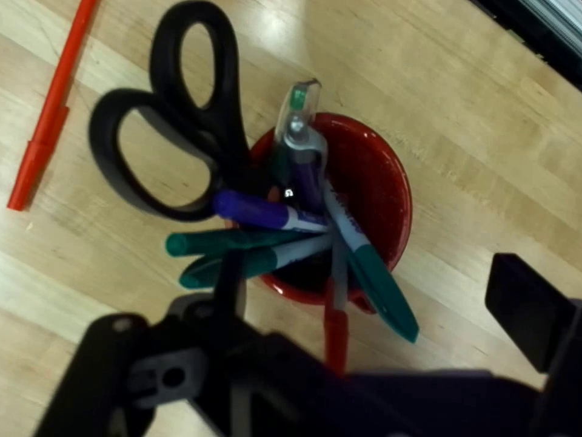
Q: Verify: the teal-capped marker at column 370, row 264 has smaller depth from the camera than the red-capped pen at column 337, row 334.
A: No
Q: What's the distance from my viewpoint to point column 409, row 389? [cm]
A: 9.0
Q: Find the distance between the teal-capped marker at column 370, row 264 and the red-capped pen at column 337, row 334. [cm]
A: 4.3
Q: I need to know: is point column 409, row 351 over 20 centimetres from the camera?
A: Yes
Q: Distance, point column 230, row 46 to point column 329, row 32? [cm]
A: 16.9
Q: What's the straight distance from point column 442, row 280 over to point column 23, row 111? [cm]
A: 28.9
